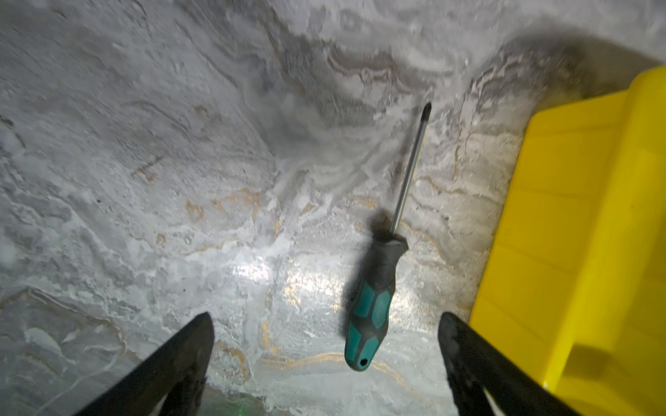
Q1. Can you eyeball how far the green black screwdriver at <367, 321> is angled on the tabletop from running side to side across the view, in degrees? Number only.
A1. 74

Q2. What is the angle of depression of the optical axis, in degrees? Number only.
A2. 78

